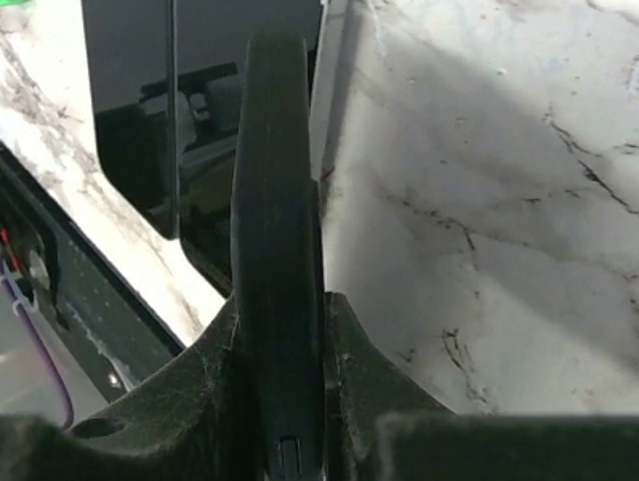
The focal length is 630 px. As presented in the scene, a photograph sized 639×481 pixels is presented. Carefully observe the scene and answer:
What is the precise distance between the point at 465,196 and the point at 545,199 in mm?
22

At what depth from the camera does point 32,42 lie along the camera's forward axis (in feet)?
1.102

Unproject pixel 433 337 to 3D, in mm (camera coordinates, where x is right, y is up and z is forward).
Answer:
(33, -28, 184)

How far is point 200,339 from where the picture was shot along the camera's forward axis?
0.358ft

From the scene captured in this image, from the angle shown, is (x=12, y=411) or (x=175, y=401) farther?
(x=12, y=411)

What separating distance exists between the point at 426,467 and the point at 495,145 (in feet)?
0.407

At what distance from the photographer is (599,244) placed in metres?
0.135

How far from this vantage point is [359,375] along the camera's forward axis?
91 mm

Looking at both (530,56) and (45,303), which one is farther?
(45,303)

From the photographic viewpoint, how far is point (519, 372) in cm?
16.5

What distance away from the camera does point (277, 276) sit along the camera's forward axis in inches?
3.68

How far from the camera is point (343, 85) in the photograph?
0.175 meters

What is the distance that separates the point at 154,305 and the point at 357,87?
0.682 ft

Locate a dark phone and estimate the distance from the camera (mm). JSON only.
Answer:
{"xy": [277, 236], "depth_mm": 92}

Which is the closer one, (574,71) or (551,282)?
(574,71)

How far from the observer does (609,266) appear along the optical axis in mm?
135

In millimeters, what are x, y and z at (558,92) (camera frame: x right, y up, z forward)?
(50, 31, 130)

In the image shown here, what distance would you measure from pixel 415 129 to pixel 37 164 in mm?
320
